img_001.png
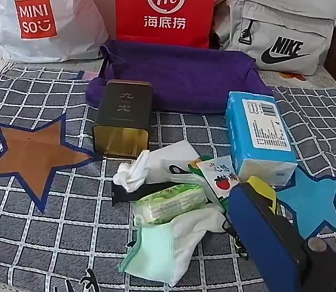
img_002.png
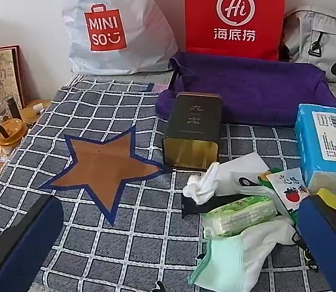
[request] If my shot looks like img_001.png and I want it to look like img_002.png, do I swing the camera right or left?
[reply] left
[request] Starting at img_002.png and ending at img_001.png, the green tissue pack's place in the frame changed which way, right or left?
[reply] left
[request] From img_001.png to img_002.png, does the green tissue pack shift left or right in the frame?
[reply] right
